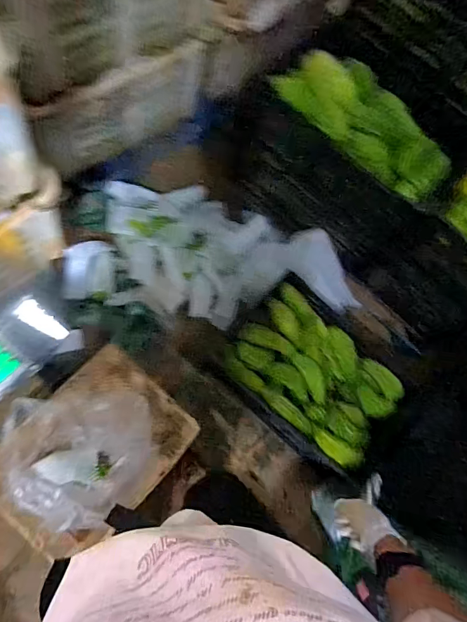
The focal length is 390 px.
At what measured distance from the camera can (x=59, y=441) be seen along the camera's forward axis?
1081mm

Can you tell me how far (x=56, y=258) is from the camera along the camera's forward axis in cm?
122.1

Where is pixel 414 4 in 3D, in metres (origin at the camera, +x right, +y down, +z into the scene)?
(0.507, -0.863, 1.129)

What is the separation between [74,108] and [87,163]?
18.4cm

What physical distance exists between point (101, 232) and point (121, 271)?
15.1 cm

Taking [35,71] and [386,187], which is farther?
[386,187]

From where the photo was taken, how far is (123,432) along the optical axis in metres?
1.15

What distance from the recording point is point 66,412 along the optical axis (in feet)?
3.54

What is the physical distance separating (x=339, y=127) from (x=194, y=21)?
1.746 ft

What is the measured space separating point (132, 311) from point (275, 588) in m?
1.13

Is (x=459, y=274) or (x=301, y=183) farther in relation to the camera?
(x=301, y=183)

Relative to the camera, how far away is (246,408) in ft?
4.44

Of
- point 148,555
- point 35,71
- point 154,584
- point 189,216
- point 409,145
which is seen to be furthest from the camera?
point 189,216

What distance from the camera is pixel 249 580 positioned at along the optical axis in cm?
27.5

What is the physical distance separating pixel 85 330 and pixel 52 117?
66.1cm

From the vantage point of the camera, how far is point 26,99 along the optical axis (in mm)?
963

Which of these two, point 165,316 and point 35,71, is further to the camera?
point 165,316

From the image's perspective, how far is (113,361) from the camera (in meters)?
1.17

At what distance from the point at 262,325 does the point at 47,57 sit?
947mm

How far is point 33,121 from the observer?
3.349 ft

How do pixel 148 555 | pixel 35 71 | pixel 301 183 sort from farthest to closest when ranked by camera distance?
pixel 301 183
pixel 35 71
pixel 148 555

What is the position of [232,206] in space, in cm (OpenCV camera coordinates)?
(-0.5, -38.4, 144.6)

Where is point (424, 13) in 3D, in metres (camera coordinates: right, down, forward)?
(0.534, -0.833, 1.123)
